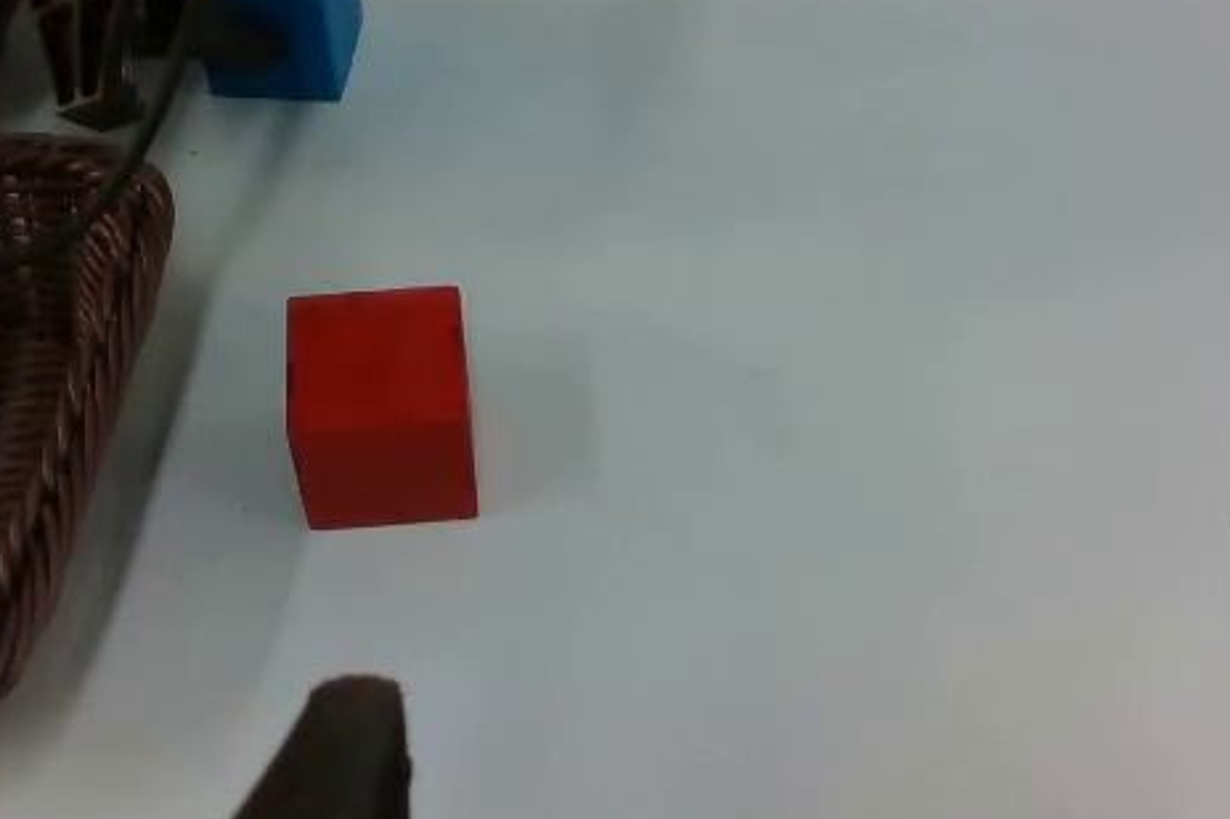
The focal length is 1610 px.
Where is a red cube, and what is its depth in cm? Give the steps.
Pixel: (380, 404)
Opposite edges: (370, 293), (387, 523)
Size in the image = sqrt((387 - 370)^2 + (523 - 293)^2) = 231 px
Real size ≈ 6.6 cm
Distance = focal length * real size / size in the image = 1610 * 6.6 / 231 = 46.0 cm
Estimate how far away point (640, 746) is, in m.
0.419
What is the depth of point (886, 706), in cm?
42.3
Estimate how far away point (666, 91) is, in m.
0.581
